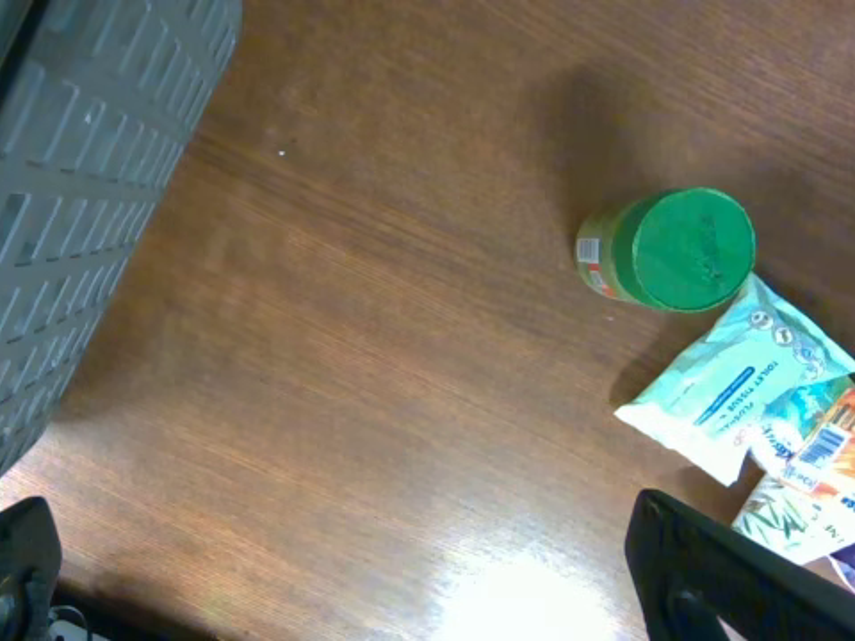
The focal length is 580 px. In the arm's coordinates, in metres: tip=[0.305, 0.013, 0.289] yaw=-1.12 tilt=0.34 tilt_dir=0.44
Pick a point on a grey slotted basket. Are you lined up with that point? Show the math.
Grey slotted basket: pixel (2, 225)
Spot straight below the gripper: (345, 322)
Offset right in the image ≈ -0.104 m
Offset up in the image ≈ 0.053 m
Image right, in the arm's axes = (cos(yaw), sin(yaw)) = (cos(-1.12), sin(-1.12)) = (0.436, -0.900)
Image up, in the arm's axes = (-sin(yaw), cos(yaw)) = (0.900, 0.436)
Move = offset right × image right + offset up × image up = -0.104 × (0.436, -0.900) + 0.053 × (0.900, 0.436) = (0.002, 0.117) m
Goal = tip + move = (0.305, 0.013) + (0.002, 0.117) = (0.307, 0.130) m
Length of the move = √(0.002² + 0.117²) = 0.117 m
Lined up (within 0.02 m)? 0.117 ≥ 0.02, so no
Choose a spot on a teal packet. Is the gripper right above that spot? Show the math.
Teal packet: pixel (766, 355)
Spot straight below the gripper: (345, 322)
Offset right in the image ≈ 0.256 m
Offset up in the image ≈ -0.011 m
Image right, in the arm's axes = (cos(yaw), sin(yaw)) = (cos(-1.12), sin(-1.12)) = (0.436, -0.900)
Image up, in the arm's axes = (-sin(yaw), cos(yaw)) = (0.900, 0.436)
Move = offset right × image right + offset up × image up = 0.256 × (0.436, -0.900) + (-0.011) × (0.900, 0.436) = (0.102, -0.235) m
Goal = tip + move = (0.305, 0.013) + (0.102, -0.235) = (0.407, -0.222) m
Length of the move = √(0.102² + (-0.235)²) = 0.256 m
Lined up (within 0.02 m)? 0.256 ≥ 0.02, so no
